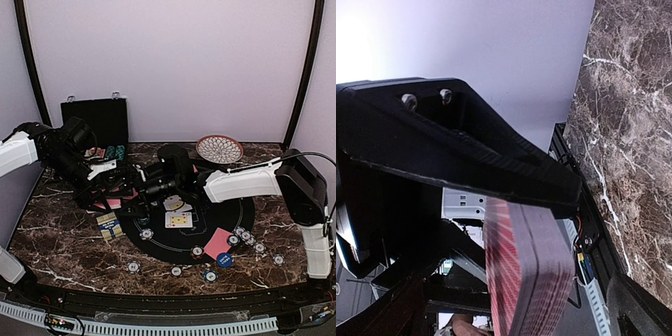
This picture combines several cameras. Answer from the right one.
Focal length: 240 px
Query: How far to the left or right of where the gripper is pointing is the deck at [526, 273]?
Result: 2 mm to the right
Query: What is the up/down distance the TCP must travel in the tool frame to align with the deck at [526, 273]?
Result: 46 mm up
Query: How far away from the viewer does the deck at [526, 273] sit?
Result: approx. 48 mm
